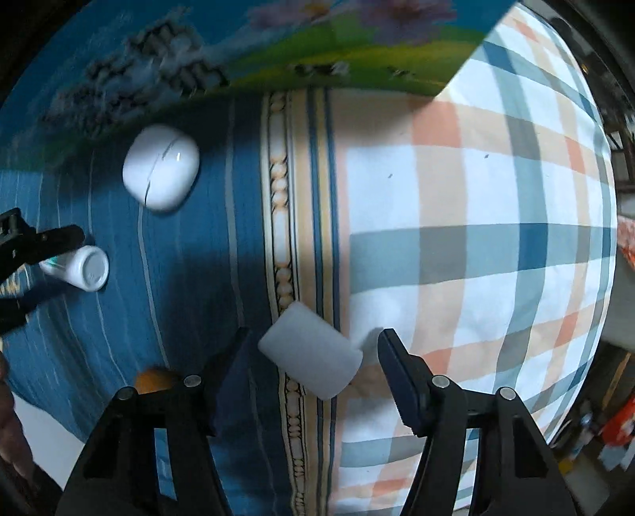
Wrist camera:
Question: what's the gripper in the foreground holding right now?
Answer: Nothing appears to be gripped; its jaws are open with a white block lying between and just beyond the tips.

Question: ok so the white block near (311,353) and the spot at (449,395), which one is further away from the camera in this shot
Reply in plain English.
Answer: That would be the white block near (311,353).

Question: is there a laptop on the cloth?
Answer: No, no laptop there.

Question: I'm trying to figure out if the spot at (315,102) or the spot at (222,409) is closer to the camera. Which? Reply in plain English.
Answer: The spot at (222,409) is nearer.

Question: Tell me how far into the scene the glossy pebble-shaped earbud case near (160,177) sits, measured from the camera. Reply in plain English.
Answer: Roughly 10.4 cm.

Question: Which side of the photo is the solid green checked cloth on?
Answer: The checked cloth on the right isn't solid green; it's white with blue-grey and peach bands.

